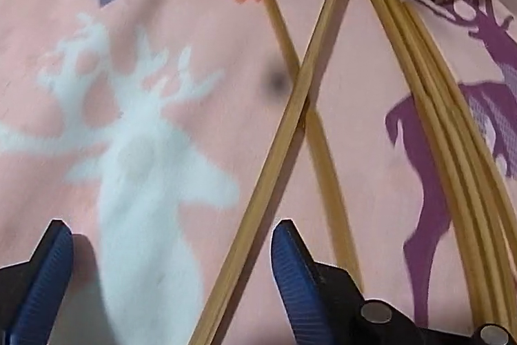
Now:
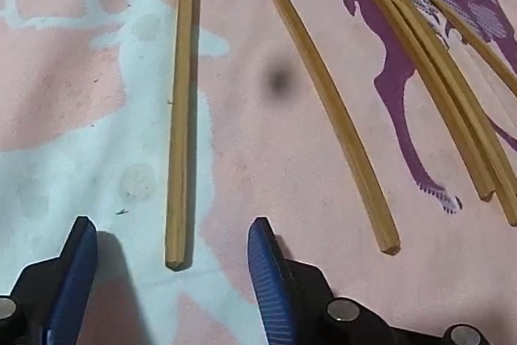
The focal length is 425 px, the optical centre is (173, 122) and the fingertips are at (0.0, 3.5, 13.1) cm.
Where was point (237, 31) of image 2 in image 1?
[252, 167]
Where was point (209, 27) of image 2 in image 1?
[219, 160]
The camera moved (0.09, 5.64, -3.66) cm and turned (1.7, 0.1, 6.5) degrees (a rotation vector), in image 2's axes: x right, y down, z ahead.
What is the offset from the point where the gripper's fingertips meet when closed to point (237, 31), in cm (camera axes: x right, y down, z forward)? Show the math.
Same point in image 1: (252, 167)
Lens distortion: small
Corrected for the turn = (252, 167) rotated by (-1.7, -0.1, -6.5) degrees = (257, 171)
Shift in y = 171 - 31 = 140 px
Pixels from centre = 171 - 122 = 49 px
Depth = (focal length * move down - pixels from centre * move ahead) / shift = (425 * 5.64 - 49 * (-3.66)) / 140 = (2397 - (-179.34)) / 140 = 2576.34 / 140 = 18.4 cm
Right of the camera = (x - centre x) * depth / focal length = (237 - 173) * 18.4 / 425 = 2.8 cm
Down from the camera = (y - centre y) * depth / focal length = (31 - 122) * 18.4 / 425 = -3.9 cm
From the fingertips = (right, down, depth) - fingertips = (2.8, -3.9, 18.4) - (0.0, 3.5, 13.1) = (2.8, -7.4, 5.3) cm
Between the fingers? no
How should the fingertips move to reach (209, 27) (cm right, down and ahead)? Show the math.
Same point in image 1: (219, 160)
Lens distortion: small
Corrected for the turn = (219, 160) rotated by (-1.7, -0.1, -6.5) degrees = (223, 167)
Shift in y = 167 - 27 = 140 px
Pixels from centre = 167 - 122 = 45 px
Depth = (focal length * move down - pixels from centre * move ahead) / shift = (425 * 5.64 - 45 * (-3.66)) / 140 = (2397 - (-164.7)) / 140 = 2561.7 / 140 = 18.3 cm
Right of the camera = (x - centre x) * depth / focal length = (209 - 173) * 18.3 / 425 = 1.6 cm
Down from the camera = (y - centre y) * depth / focal length = (27 - 122) * 18.3 / 425 = -4.1 cm
From the fingertips = (right, down, depth) - fingertips = (1.6, -4.1, 18.3) - (0.0, 3.5, 13.1) = (1.6, -7.6, 5.2) cm
Between the fingers? no
